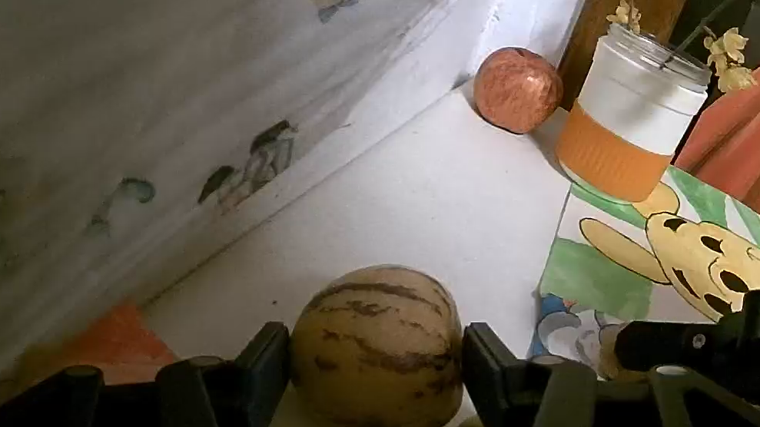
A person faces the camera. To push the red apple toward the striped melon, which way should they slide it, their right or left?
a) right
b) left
a
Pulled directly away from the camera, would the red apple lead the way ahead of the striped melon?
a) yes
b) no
a
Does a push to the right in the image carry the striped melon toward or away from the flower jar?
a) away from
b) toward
b
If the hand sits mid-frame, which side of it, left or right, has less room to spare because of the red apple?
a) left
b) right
b
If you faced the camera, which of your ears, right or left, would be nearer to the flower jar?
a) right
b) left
b
